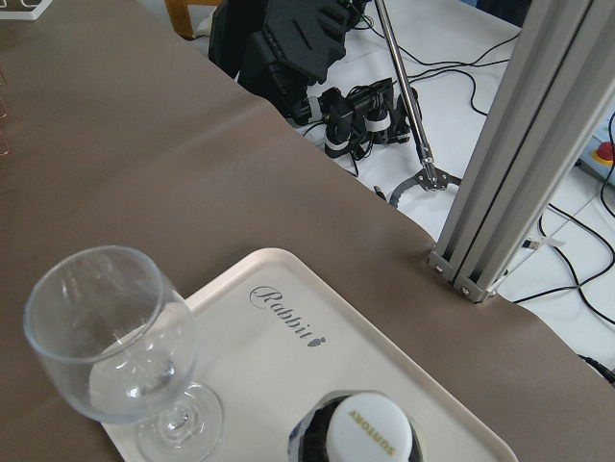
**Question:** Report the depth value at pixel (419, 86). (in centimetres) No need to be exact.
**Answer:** About 84 centimetres.

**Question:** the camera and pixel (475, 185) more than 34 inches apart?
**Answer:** No.

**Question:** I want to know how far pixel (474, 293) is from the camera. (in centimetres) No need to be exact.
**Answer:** About 42 centimetres.

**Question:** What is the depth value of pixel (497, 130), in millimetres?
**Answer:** About 315 millimetres.

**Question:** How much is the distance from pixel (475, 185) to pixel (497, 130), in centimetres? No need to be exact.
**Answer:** About 5 centimetres.

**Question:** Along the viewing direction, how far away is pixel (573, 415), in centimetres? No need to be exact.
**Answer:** About 37 centimetres.

